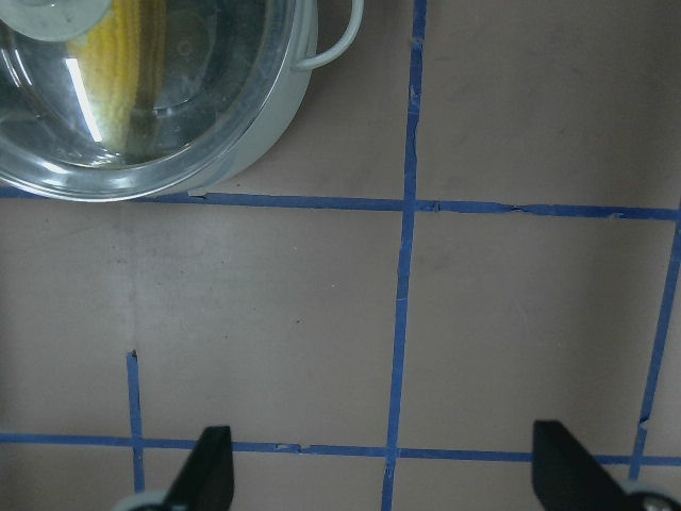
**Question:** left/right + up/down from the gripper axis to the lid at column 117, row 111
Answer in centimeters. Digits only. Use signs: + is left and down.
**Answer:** (16.3, -13.5)

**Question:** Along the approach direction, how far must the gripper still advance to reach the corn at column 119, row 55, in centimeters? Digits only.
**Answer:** 17.6

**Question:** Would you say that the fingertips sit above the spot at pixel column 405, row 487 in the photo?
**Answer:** yes

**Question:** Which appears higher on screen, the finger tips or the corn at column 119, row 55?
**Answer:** the corn at column 119, row 55

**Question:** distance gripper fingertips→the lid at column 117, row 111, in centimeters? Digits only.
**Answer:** 28.2

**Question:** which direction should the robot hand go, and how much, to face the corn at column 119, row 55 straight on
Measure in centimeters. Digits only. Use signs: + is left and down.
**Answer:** (15.6, -16.7)

